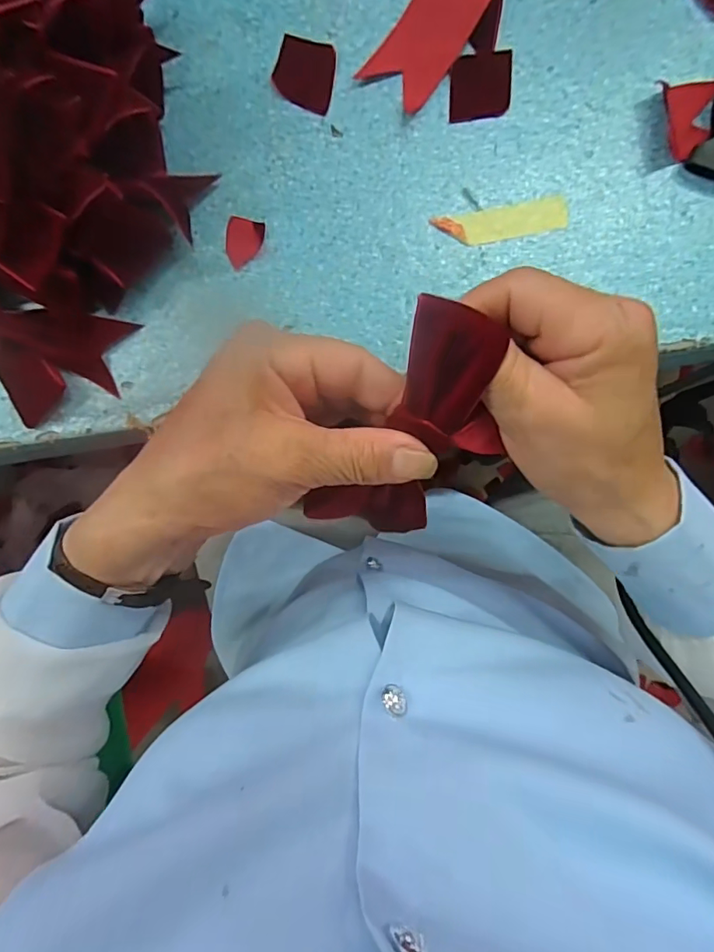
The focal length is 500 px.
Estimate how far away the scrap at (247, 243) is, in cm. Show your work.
Opposite edges: (239, 216), (239, 270)
Actual span ≈ 3.0 cm
Span in the image = 270 - 216 = 54 px
Distance = focal length × actual span / span in the image = 500 × 3.0 / 54 = 27.8 cm
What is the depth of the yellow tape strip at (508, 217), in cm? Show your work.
Opposite edges: (436, 229), (567, 204)
Actual span ≈ 7.3 cm
Span in the image = √((567 - 436)² + (229 - 204)²) = 133 px
Distance = focal length × actual span / span in the image = 500 × 7.3 / 133 = 27.4 cm
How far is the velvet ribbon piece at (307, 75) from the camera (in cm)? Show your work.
Opposite edges: (319, 42), (302, 109)
Actual span ≈ 3.8 cm
Span in the image = √((319 - 302)² + (109 - 42)²) = 69 px
Distance = focal length × actual span / span in the image = 500 × 3.8 / 69 = 27.5 cm
